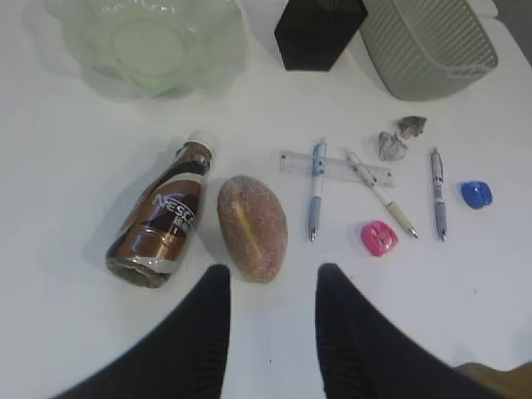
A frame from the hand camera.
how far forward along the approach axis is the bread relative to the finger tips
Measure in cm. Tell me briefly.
24.4 cm forward.
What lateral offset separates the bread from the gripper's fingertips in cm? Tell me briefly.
About 1.8 cm to the left.
